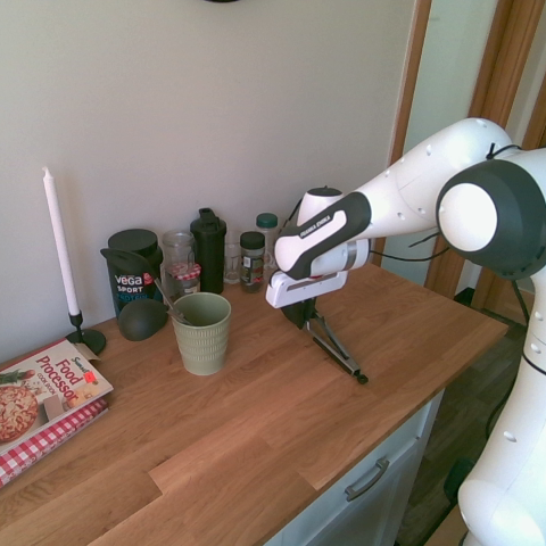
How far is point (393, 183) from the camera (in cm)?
60.9
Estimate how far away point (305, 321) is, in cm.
105.3
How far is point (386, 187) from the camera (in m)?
0.62
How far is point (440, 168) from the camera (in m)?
0.53
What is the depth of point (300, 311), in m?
1.02
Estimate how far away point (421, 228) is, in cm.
62.1
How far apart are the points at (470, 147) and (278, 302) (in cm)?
52.2
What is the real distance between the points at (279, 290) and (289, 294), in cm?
3.3
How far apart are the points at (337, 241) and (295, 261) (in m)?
0.11
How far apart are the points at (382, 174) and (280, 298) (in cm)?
38.9
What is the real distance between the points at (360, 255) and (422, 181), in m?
0.27
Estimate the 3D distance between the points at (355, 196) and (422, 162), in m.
0.11
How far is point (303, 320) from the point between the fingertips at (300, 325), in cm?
3.1
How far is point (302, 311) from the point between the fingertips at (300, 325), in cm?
6.1
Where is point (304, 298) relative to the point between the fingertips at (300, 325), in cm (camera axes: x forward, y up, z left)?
-7.6, 6.9, 0.7
